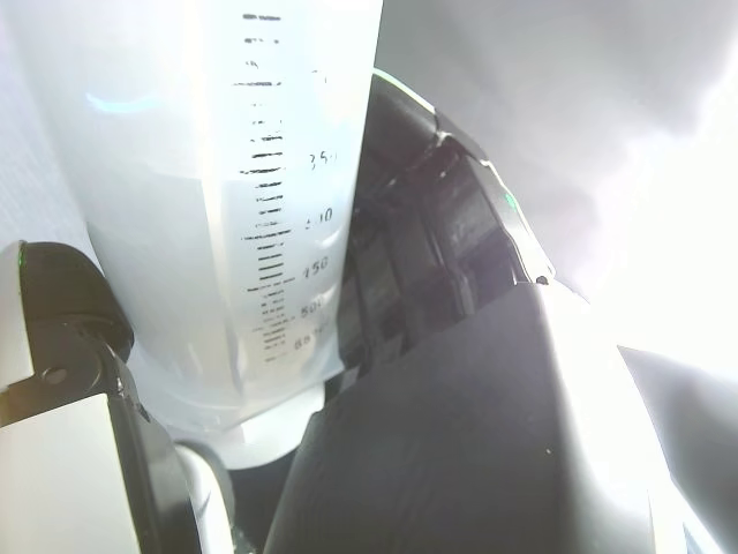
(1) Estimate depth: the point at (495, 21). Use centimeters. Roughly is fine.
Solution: Around 27 cm
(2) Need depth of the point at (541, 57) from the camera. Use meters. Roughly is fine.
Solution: Around 0.27 m
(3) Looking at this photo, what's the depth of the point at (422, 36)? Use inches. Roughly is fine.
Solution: Around 11 in
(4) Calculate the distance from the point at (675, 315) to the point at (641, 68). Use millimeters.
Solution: Around 201 mm
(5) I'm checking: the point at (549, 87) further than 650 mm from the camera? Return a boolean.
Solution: False
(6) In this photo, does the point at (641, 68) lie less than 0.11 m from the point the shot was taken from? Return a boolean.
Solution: False
